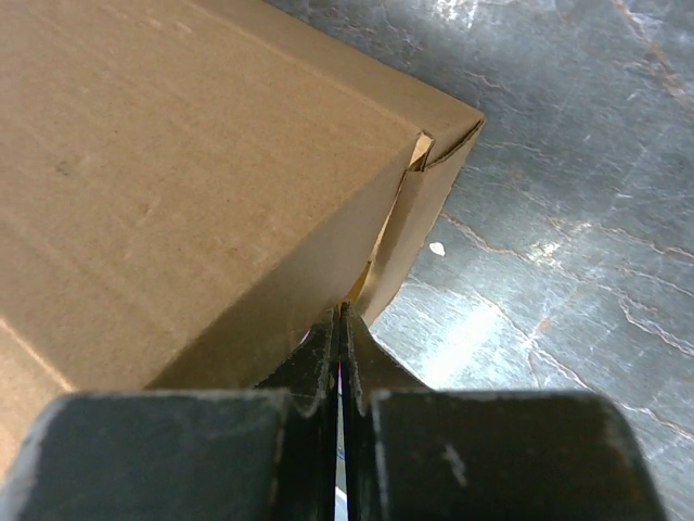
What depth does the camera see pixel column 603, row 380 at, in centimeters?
17.1 cm or so.
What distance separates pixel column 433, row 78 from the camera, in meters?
0.150 m from the camera.
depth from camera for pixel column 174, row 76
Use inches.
4.8 in.
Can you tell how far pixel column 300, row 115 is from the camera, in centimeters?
I'd estimate 11.8 cm.
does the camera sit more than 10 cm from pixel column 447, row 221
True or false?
True.
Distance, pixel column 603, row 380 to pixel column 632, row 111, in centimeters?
I get 10.7 cm.
